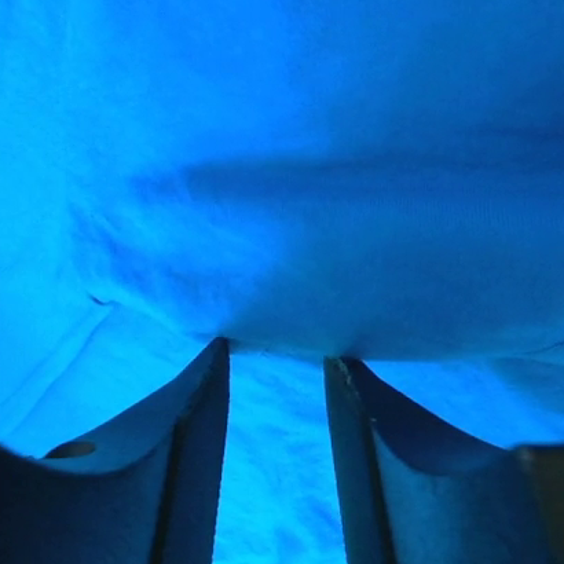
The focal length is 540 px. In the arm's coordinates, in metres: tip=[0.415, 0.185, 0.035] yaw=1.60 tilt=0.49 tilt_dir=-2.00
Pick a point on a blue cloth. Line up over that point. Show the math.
Blue cloth: pixel (442, 168)
Where the gripper would land: (289, 334)
Gap right in the picture ~ 0.033 m
Gap up in the picture ~ 0.057 m
Picture right, in the arm's axes = (cos(yaw), sin(yaw)) = (cos(1.60), sin(1.60)) = (-0.029, 1.000)
Picture up, in the arm's axes = (-sin(yaw), cos(yaw)) = (-1.000, -0.029)
Move = gap right * picture right + gap up * picture up = 0.033 * (-0.029, 1.000) + 0.057 * (-1.000, -0.029) = (-0.058, 0.031) m
New position = tip + move = (0.415, 0.185) + (-0.058, 0.031) = (0.357, 0.216) m
Distance to move = sqrt((-0.058)**2 + 0.031**2) = 0.066 m
Lined up to begin with (within 0.02 m)? 0.066 >= 0.02, so no
